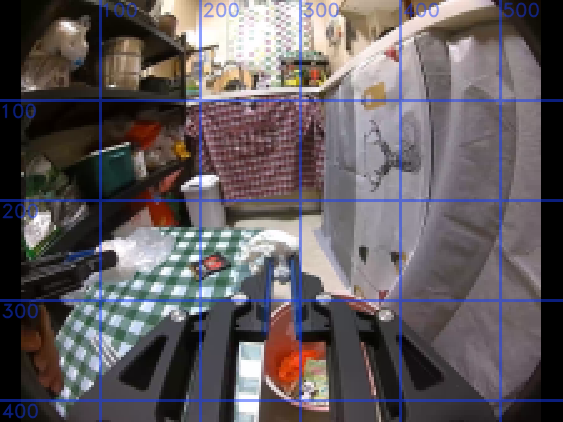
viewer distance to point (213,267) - 42.6 centimeters.
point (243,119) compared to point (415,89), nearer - Point (415,89).
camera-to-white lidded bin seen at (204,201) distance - 102.0 centimeters.
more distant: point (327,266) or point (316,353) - Point (327,266).
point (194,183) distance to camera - 100.5 centimeters.
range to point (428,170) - 28.1 centimeters.
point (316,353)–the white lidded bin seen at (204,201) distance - 89.8 centimeters.
